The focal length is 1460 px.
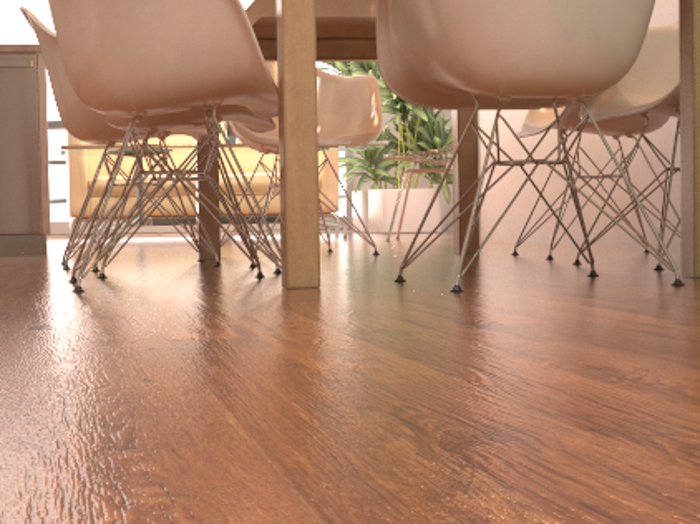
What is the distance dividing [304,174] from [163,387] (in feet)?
5.93

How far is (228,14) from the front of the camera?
3256mm

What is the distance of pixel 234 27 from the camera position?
3.27 m

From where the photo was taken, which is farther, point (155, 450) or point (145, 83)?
point (145, 83)

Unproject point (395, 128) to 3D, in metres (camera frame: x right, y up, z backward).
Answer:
(0.33, 0.97, -10.67)

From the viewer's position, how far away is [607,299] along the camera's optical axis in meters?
2.69

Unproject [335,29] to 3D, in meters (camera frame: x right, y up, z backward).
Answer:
(-0.05, 0.79, -4.97)

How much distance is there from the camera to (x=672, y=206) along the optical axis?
4879mm

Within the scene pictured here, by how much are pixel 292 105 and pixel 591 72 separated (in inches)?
25.3

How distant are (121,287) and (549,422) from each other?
7.65ft

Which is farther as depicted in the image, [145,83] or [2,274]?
[2,274]

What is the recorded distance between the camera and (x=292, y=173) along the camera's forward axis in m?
3.21

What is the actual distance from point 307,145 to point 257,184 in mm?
6464

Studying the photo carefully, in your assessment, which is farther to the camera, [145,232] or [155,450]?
[145,232]

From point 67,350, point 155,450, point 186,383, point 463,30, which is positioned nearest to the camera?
point 155,450

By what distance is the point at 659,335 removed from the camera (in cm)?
193

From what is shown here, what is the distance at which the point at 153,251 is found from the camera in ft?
21.8

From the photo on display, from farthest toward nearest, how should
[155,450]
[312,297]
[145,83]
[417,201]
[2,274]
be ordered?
[417,201], [2,274], [145,83], [312,297], [155,450]

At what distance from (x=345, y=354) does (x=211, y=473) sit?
791 millimetres

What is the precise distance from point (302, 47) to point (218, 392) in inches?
75.2

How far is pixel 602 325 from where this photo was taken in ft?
6.90

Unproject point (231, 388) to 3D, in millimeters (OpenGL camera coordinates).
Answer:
(-116, -123, -1418)

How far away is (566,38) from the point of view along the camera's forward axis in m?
3.04
